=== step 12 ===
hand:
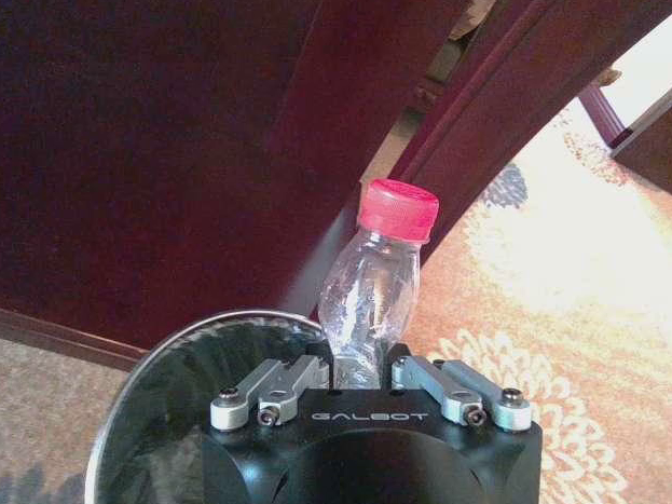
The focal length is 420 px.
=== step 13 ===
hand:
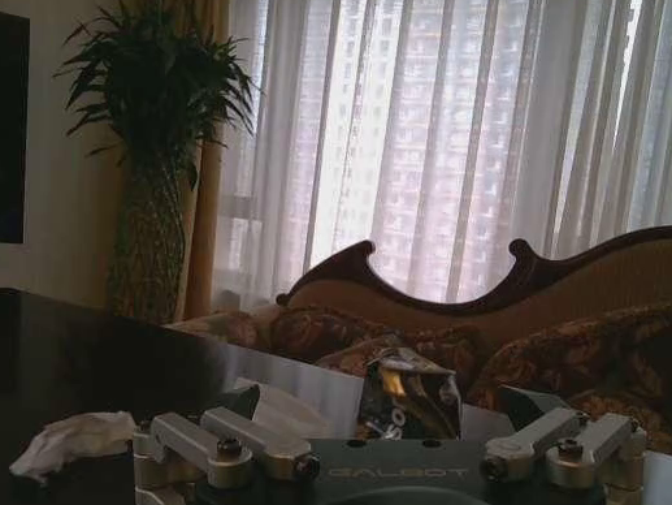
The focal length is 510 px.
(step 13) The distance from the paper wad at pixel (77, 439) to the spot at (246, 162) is 2598 millimetres.
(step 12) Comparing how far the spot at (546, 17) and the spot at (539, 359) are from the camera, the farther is the spot at (539, 359).
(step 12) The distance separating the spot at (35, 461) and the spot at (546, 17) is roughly 602 millimetres.
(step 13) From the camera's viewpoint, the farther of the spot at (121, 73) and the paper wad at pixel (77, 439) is the spot at (121, 73).
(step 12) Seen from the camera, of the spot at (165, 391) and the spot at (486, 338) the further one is the spot at (486, 338).
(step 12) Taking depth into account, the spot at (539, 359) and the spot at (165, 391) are 753 millimetres apart.
